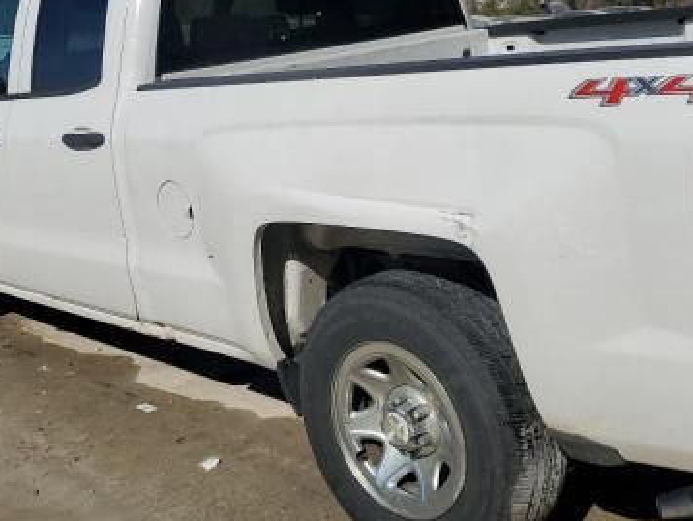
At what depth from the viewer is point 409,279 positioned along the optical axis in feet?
10.4

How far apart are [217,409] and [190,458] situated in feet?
1.62

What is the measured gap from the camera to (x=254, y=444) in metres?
4.46

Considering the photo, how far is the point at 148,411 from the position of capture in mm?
4927

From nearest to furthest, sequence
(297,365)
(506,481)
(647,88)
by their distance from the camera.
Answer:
1. (647,88)
2. (506,481)
3. (297,365)

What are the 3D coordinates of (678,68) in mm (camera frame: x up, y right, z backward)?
(425, 735, -2396)

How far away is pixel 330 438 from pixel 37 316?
364cm

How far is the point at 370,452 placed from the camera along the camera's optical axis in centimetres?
352

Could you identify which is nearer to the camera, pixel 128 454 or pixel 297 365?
pixel 297 365

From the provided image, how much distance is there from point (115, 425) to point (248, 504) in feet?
3.63

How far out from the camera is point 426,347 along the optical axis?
304 centimetres

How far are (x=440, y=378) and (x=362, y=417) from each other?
45cm

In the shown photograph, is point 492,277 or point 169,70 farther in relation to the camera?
point 169,70

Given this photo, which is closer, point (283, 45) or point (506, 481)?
point (506, 481)

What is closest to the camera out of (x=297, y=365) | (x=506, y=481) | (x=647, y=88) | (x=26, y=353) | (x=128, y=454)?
(x=647, y=88)

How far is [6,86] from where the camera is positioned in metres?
4.88

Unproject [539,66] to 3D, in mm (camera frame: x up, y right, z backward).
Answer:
(472, 469, -2632)

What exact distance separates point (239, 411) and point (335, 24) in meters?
1.76

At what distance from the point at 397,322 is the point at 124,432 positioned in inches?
80.2

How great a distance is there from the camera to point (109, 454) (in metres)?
4.50

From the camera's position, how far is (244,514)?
12.7 ft

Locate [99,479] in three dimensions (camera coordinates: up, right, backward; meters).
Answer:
(-0.86, -0.97, -4.26)

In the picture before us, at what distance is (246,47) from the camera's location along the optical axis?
4.40 meters
